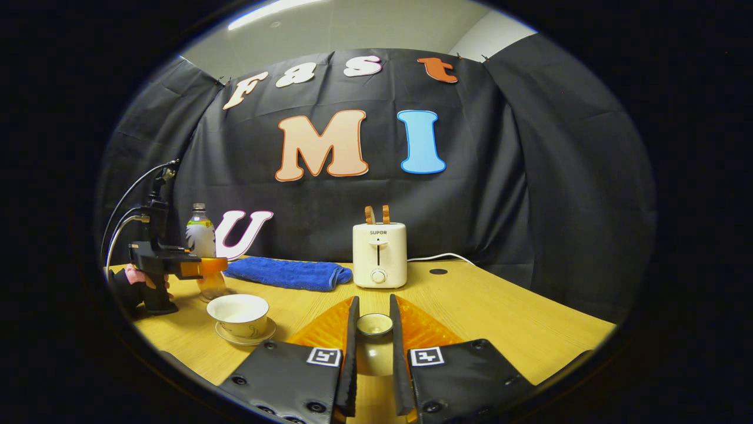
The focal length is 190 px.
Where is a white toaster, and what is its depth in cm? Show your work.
Position in the image: (380, 254)
Edges: (353, 256), (406, 255)
Span in pixels = √((406 − 353)² + (256 − 255)²) = 53 px
Actual span ≈ 13.0 cm
Distance from the camera = focal length × actual span ÷ span in pixels = 190 × 13.0 ÷ 53 = 46.6 cm
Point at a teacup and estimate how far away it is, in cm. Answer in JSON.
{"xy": [239, 311], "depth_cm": 19.6}
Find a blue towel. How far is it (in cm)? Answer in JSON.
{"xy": [304, 275], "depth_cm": 45.6}
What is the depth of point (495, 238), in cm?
65.4
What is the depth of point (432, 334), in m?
0.08
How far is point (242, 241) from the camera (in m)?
0.67
